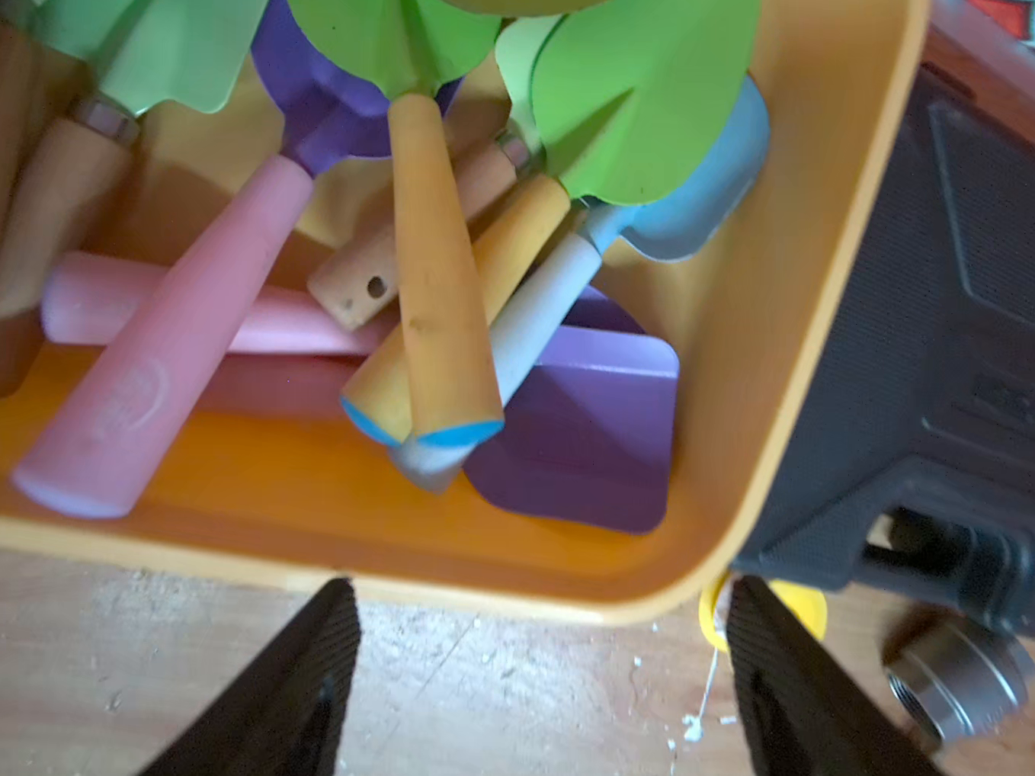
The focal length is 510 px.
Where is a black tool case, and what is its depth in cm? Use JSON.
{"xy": [1030, 313], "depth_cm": 20.5}
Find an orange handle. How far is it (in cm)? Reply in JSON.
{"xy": [355, 281], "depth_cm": 16.4}
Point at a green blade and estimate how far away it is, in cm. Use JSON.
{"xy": [645, 62], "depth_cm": 20.0}
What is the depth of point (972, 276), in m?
0.195
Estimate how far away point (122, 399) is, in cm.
12.5
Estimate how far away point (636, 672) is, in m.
0.262
